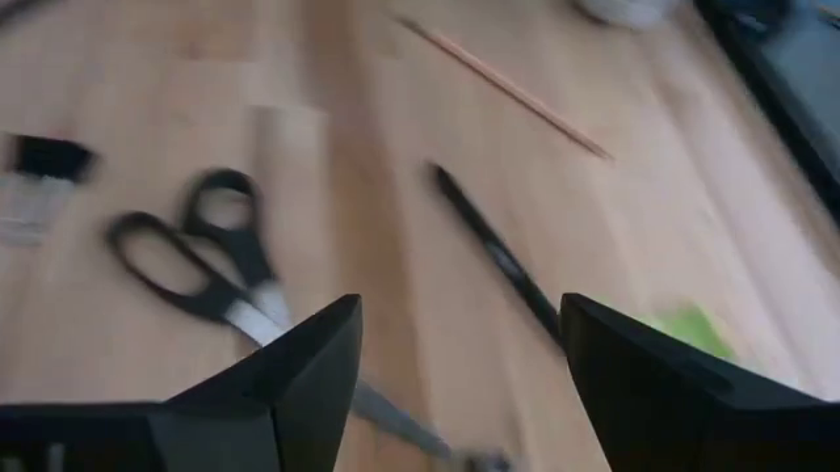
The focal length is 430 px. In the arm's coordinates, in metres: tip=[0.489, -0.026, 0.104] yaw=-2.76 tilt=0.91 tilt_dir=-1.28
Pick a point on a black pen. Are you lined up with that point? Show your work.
Black pen: pixel (499, 256)
Going straight down, the gripper lands at: (421, 392)
Gap right in the image ≈ 0.043 m
Gap up in the image ≈ 0.074 m
Image right, in the arm's axes = (cos(yaw), sin(yaw)) = (cos(-2.76), sin(-2.76)) = (-0.928, -0.372)
Image up, in the arm's axes = (-sin(yaw), cos(yaw)) = (0.372, -0.928)
Move = gap right × image right + gap up × image up = 0.043 × (-0.928, -0.372) + 0.074 × (0.372, -0.928) = (-0.012, -0.085) m
New position = tip + move = (0.489, -0.026) + (-0.012, -0.085) = (0.477, -0.111) m
Distance to move = √((-0.012)² + (-0.085)²) = 0.086 m
Lined up (within 0.02 m)? 0.086 ≥ 0.02, so no
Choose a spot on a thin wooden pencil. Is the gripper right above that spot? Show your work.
Thin wooden pencil: pixel (505, 80)
Going straight down, the gripper lands at: (421, 392)
Gap right in the image ≈ 0.057 m
Gap up in the image ≈ 0.216 m
Image right, in the arm's axes = (cos(yaw), sin(yaw)) = (cos(-2.76), sin(-2.76)) = (-0.928, -0.372)
Image up, in the arm's axes = (-sin(yaw), cos(yaw)) = (0.372, -0.928)
Move = gap right × image right + gap up × image up = 0.057 × (-0.928, -0.372) + 0.216 × (0.372, -0.928) = (0.027, -0.222) m
New position = tip + move = (0.489, -0.026) + (0.027, -0.222) = (0.516, -0.248) m
Distance to move = √(0.027² + (-0.222)²) = 0.224 m
Lined up (within 0.02 m)? 0.224 ≥ 0.02, so no
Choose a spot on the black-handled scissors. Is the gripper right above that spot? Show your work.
Black-handled scissors: pixel (197, 256)
Going straight down, the gripper lands at: (421, 392)
Gap right in the image ≈ -0.113 m
Gap up in the image ≈ 0.058 m
Image right, in the arm's axes = (cos(yaw), sin(yaw)) = (cos(-2.76), sin(-2.76)) = (-0.928, -0.372)
Image up, in the arm's axes = (-sin(yaw), cos(yaw)) = (0.372, -0.928)
Move = gap right × image right + gap up × image up = -0.113 × (-0.928, -0.372) + 0.058 × (0.372, -0.928) = (0.126, -0.012) m
New position = tip + move = (0.489, -0.026) + (0.126, -0.012) = (0.615, -0.038) m
Distance to move = √(0.126² + (-0.012)²) = 0.127 m
Lined up (within 0.02 m)? 0.127 ≥ 0.02, so no
